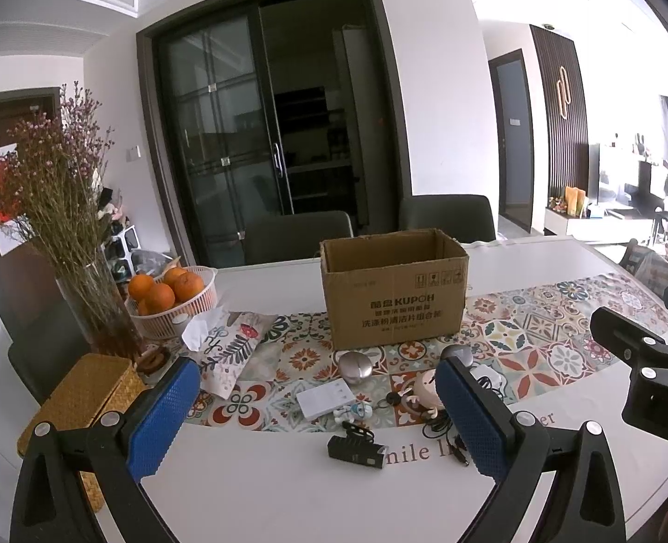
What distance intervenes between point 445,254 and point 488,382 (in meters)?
0.26

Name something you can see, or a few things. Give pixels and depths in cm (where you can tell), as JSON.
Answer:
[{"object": "woven yellow box", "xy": [84, 408]}, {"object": "white flat box", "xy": [323, 397], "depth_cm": 37.4}, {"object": "small figurine", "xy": [357, 410], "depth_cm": 33.7}, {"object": "black block", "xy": [356, 451], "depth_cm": 28.1}, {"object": "open cardboard box", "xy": [393, 287], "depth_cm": 42.0}, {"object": "fabric tissue pouch", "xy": [232, 348], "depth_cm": 44.1}]

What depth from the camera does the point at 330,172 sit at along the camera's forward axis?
72.69 inches

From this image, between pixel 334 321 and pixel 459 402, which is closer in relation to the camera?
pixel 459 402

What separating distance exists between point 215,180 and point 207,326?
1507 mm

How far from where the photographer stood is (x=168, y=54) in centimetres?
124.3

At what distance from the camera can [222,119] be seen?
149.4 cm

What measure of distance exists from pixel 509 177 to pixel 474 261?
3.52m

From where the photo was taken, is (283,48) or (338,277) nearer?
(338,277)

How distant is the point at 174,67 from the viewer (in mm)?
1294

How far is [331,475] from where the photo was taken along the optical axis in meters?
0.28

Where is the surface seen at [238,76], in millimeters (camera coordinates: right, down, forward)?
(-558, -1191, 1369)

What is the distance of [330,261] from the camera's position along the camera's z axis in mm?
549

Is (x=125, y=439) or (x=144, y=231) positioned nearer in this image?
(x=125, y=439)

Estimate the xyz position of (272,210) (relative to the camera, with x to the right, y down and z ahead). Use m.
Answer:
(-0.390, -0.386, 1.757)

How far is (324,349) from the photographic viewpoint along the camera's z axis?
489 millimetres

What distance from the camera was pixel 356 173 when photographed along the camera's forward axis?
5.841 ft

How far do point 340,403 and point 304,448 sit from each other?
0.264 ft
